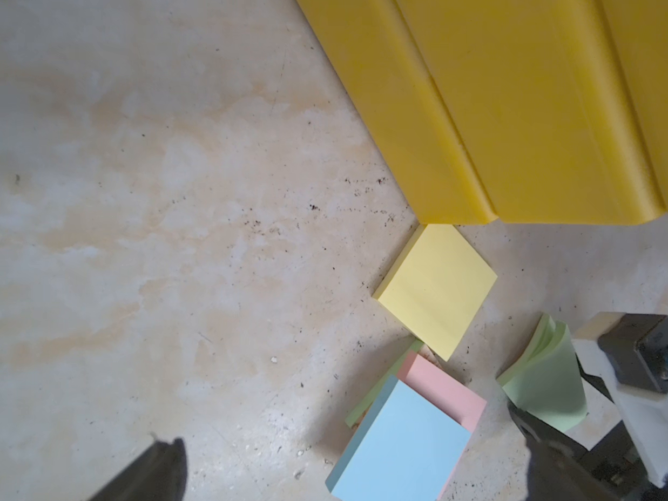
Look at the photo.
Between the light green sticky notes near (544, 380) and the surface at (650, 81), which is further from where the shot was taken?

The light green sticky notes near (544, 380), it's more distant.

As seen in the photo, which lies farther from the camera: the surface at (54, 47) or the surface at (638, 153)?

The surface at (54, 47) lies farther out.

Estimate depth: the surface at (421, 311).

Estimated at 10.2 in.

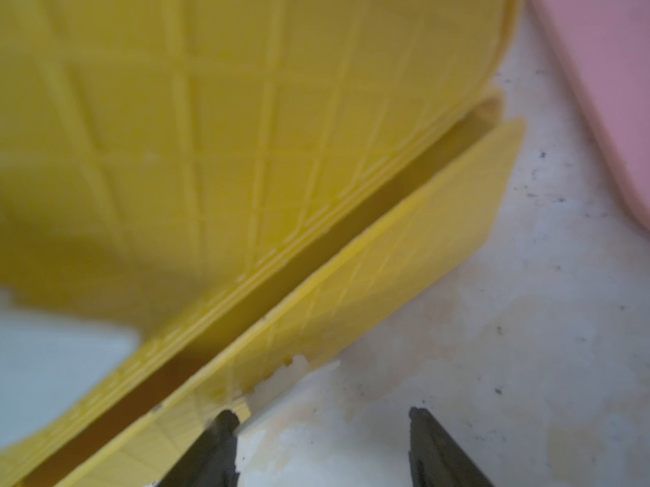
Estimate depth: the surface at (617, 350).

Estimated at 3.5 in.

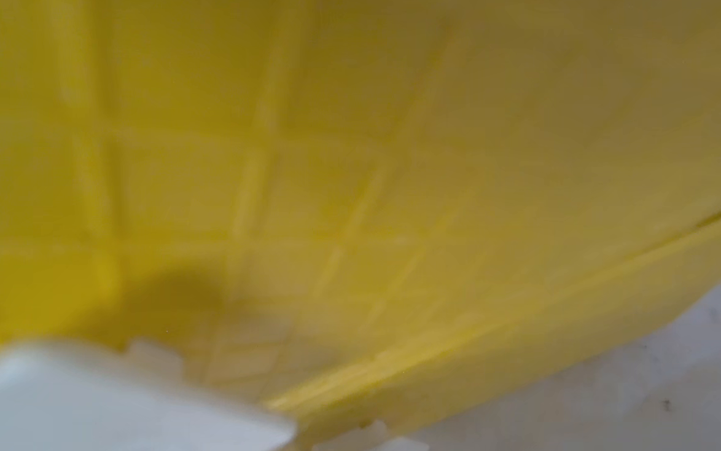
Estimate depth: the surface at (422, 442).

Estimated at 5.1 in.

